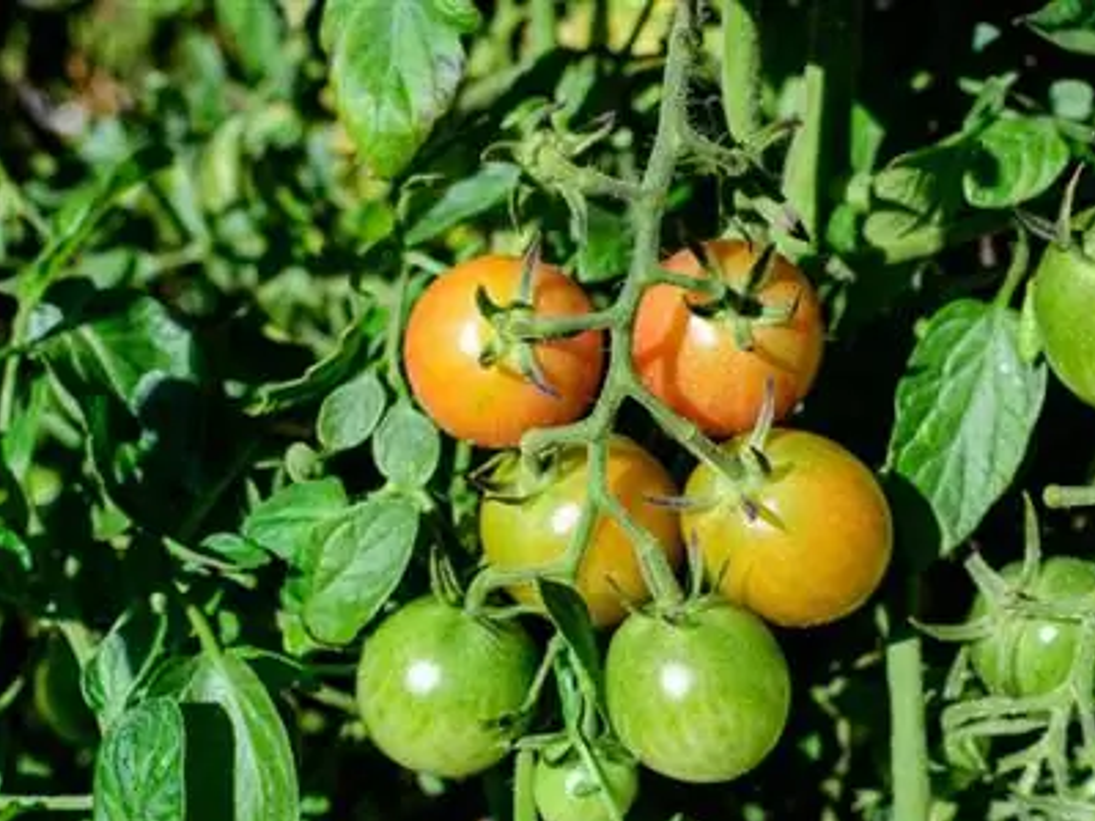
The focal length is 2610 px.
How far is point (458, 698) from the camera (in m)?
0.432
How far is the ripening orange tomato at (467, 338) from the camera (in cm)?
43.1
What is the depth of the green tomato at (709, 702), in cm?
41.4
